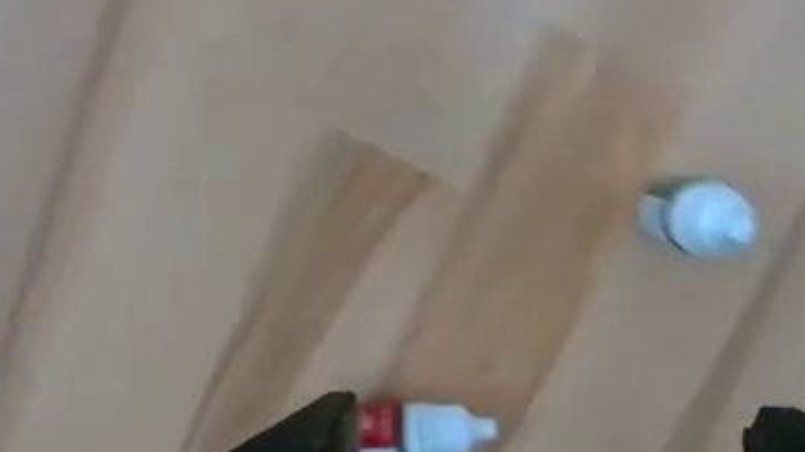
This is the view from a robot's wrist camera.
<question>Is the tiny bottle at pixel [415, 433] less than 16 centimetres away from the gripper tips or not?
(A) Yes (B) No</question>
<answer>A</answer>
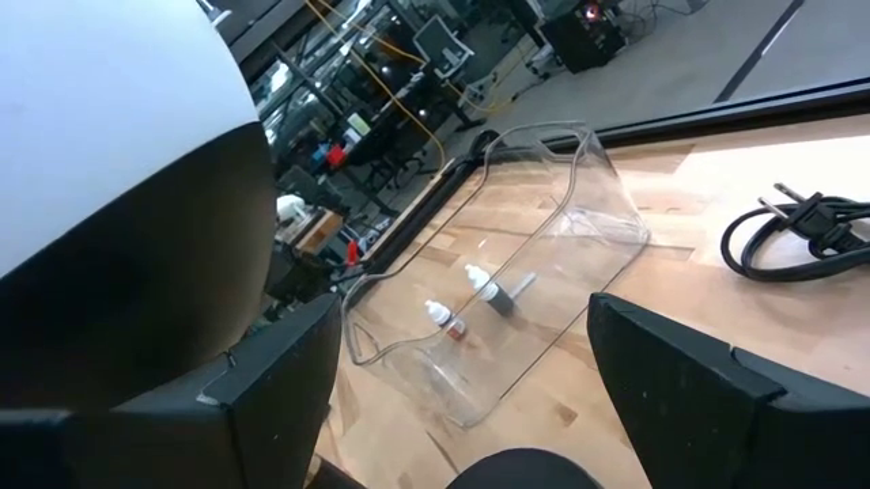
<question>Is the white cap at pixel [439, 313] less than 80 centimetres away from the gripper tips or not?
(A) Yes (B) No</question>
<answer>A</answer>
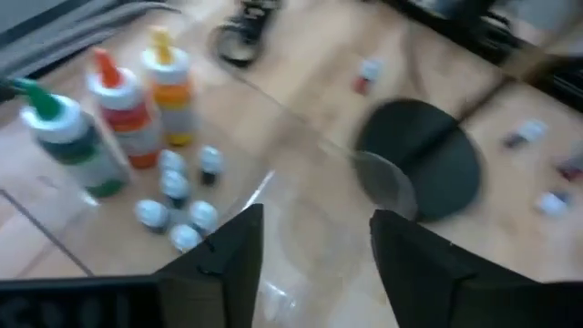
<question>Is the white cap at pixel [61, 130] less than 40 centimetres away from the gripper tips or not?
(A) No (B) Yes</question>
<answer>B</answer>
